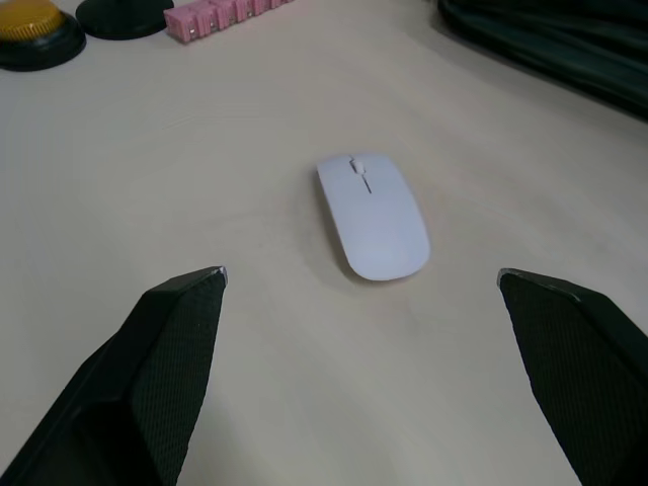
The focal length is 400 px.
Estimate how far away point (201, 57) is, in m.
0.39
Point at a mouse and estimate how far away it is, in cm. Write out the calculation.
Position in the image: (372, 216)
Endpoints: (336, 228), (415, 201)
Size in pixels = sqrt((415 - 336)**2 + (228 - 201)**2) = 83 px
True size ~ 5.7 cm
Depth = focal length * true size / size in pixels = 400 * 5.7 / 83 = 27.5 cm
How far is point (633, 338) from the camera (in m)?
0.06
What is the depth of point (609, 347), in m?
0.06
